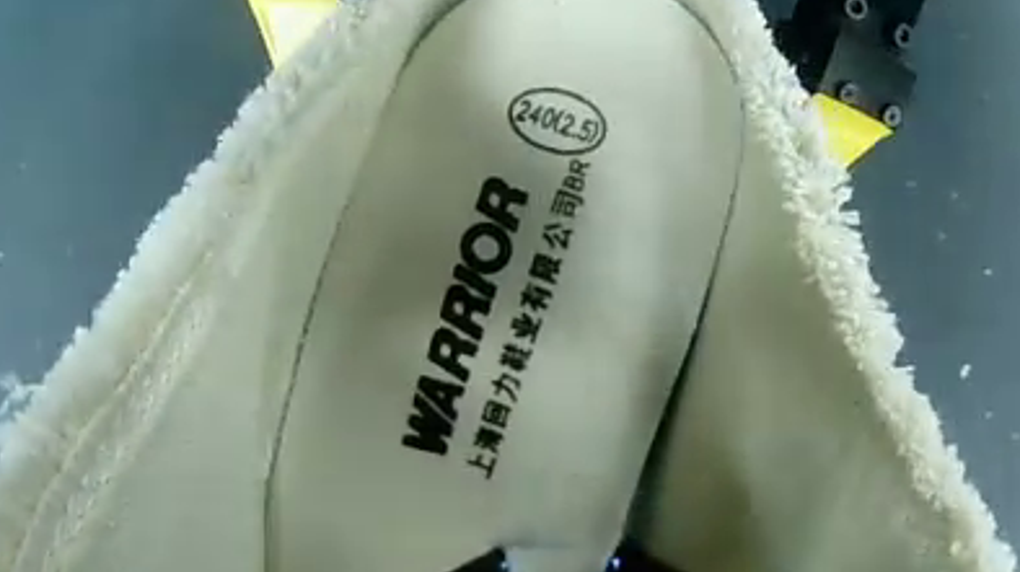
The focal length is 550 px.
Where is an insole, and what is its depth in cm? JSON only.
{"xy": [534, 221], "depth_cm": 9.0}
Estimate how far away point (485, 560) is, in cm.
9.2
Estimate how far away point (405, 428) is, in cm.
9.2
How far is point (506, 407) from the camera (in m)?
0.094
